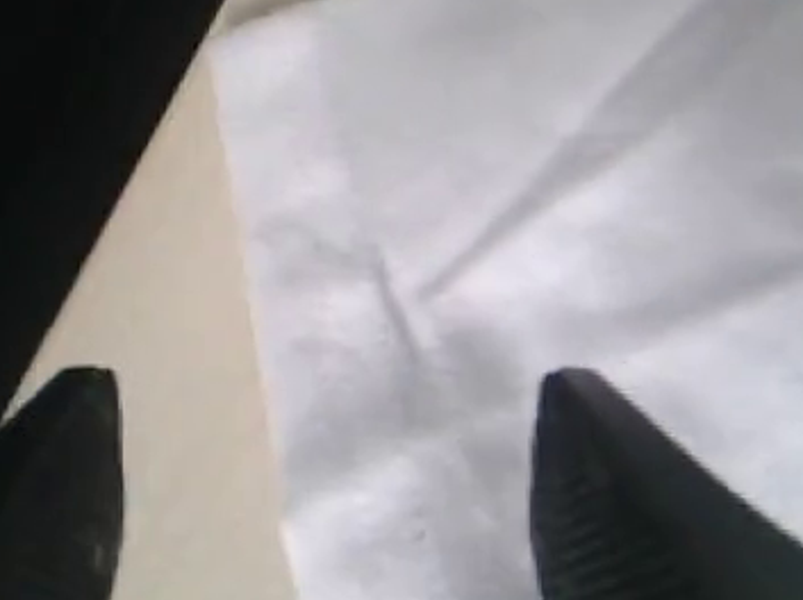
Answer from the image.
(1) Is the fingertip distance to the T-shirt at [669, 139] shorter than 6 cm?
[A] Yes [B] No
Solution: B
